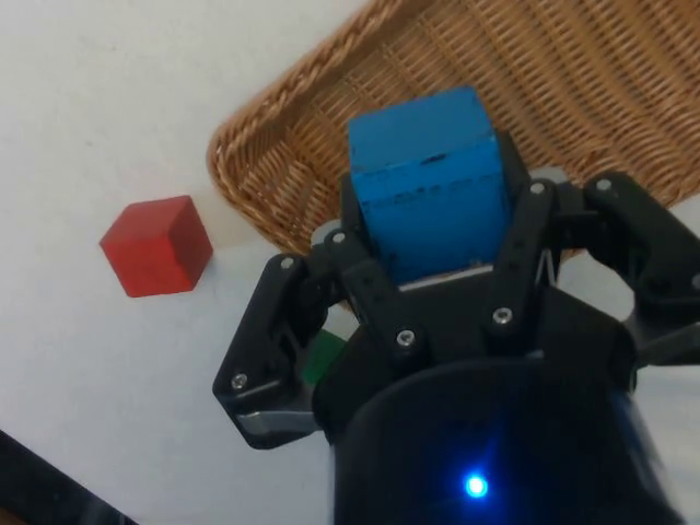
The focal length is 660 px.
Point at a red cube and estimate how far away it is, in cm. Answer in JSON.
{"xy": [156, 247], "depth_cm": 43.7}
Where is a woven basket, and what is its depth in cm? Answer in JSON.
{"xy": [525, 97], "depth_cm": 39.0}
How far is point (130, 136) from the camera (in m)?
0.448
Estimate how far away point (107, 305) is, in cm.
54.3
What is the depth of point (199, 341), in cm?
55.6
